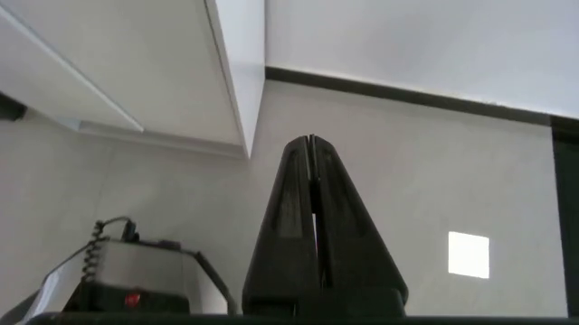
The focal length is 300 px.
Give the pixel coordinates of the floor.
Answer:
(434, 189)

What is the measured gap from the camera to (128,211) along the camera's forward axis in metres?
0.840

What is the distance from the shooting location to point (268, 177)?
0.868 metres

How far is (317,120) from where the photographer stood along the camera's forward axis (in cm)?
89.9
